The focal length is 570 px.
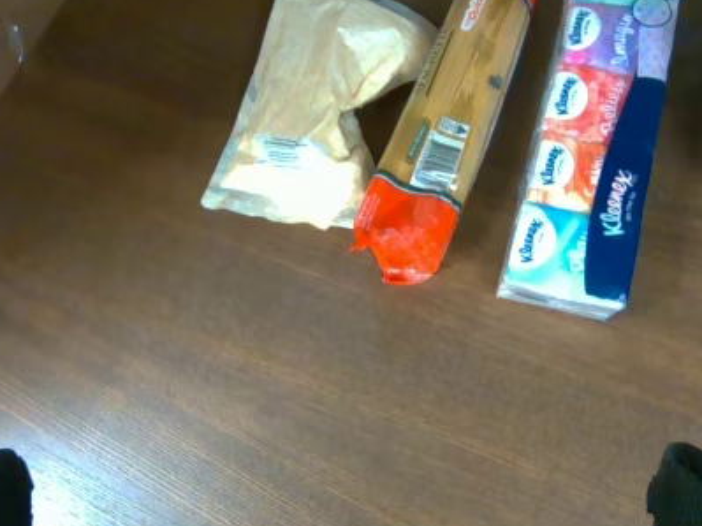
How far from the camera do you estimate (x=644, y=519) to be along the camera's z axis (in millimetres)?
334

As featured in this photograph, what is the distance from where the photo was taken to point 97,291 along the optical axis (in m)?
0.457

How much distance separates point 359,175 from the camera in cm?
41.0

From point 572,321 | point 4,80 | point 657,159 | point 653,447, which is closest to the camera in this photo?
point 653,447

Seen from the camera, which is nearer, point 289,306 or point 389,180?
point 389,180

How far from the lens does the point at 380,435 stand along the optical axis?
0.380 meters

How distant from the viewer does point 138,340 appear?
43.6 centimetres

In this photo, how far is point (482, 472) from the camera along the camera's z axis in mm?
360

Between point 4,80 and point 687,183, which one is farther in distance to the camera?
point 4,80

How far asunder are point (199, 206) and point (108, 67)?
0.598 feet

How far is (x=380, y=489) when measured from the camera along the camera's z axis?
36.8 cm

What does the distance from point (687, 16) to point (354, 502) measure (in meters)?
0.442

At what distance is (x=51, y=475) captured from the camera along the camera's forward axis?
16.27 inches

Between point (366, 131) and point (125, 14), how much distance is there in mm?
279

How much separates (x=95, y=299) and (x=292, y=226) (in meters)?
0.167

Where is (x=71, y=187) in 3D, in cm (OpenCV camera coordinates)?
(-24.0, -6.5, 49.7)

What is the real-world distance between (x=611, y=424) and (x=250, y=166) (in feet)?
1.036

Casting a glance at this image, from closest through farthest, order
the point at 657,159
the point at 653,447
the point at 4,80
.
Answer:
the point at 653,447
the point at 657,159
the point at 4,80

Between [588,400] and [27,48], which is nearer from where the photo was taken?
[588,400]

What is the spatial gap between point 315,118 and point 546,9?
218mm

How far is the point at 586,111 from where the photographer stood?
0.371 m

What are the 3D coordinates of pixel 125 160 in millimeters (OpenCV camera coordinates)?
(-192, -87, 496)

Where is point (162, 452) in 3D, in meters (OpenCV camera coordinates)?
(-0.133, 0.135, 0.404)
